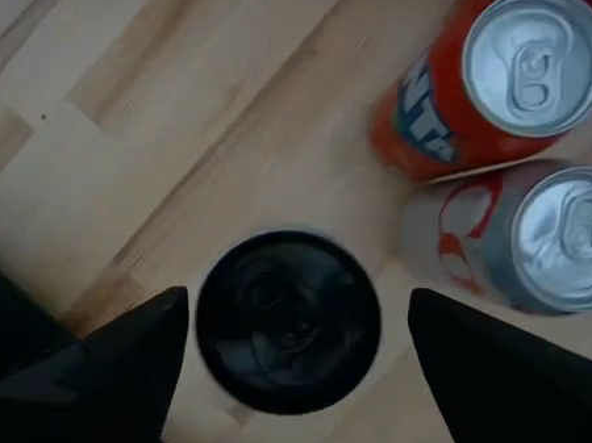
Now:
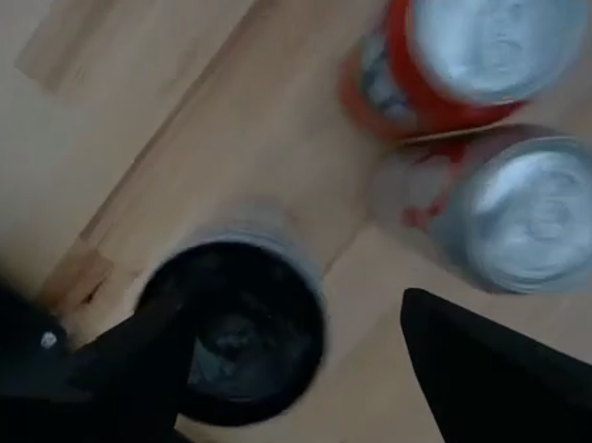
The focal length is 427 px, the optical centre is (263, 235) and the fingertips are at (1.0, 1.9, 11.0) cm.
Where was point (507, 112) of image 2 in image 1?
[542, 146]
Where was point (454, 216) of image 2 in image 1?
[497, 237]
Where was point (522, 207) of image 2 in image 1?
[559, 229]
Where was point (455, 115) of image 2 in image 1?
[497, 147]
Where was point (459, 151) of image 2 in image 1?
[497, 180]
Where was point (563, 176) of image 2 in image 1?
out of view
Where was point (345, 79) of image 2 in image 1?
[377, 122]
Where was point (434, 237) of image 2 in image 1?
[472, 259]
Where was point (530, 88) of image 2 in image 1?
[564, 126]
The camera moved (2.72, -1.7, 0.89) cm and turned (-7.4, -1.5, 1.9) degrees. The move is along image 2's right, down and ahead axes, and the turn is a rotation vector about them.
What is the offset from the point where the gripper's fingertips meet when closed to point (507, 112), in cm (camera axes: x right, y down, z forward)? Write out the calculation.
In image 1: (542, 146)
Lens distortion: small
Corrected for the turn = (542, 146) rotated by (7.4, 1.5, -1.9) degrees = (565, 74)
Shift in x = 565 − 507 = 58 px
Pixels from centre = 565 − 263 = 302 px
Depth = (focal length × move right − pixels from centre × move ahead) / shift = (427 × 2.72 − 302 × 0.89) / 58 = (1161.44 − 268.78) / 58 = 892.66 / 58 = 15.4 cm
Right of the camera = (x − centre x) × depth / focal length = (507 − 263) × 15.4 / 427 = 8.8 cm
Down from the camera = (y − centre y) × depth / focal length = (112 − 235) × 15.4 / 427 = -4.4 cm
From the fingertips = (right, down, depth) − fingertips = (8.8, -4.4, 15.4) − (1.0, 1.9, 11.0) = (7.8, -6.3, 4.4) cm
Between the fingers? no
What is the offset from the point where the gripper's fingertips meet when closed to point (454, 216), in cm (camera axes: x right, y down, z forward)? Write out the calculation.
In image 1: (497, 237)
Lens distortion: small
Corrected for the turn = (497, 237) rotated by (7.4, 1.5, -1.9) degrees = (513, 173)
Shift in x = 513 − 454 = 59 px
Pixels from centre = 513 − 263 = 250 px
Depth = (focal length × move right − pixels from centre × move ahead) / shift = (427 × 2.72 − 250 × 0.89) / 59 = (1161.44 − 222.5) / 59 = 938.94 / 59 = 15.9 cm
Right of the camera = (x − centre x) × depth / focal length = (454 − 263) × 15.9 / 427 = 7.1 cm
Down from the camera = (y − centre y) × depth / focal length = (216 − 235) × 15.9 / 427 = -0.7 cm
From the fingertips = (right, down, depth) − fingertips = (7.1, -0.7, 15.9) − (1.0, 1.9, 11.0) = (6.1, -2.6, 4.9) cm
Between the fingers? no
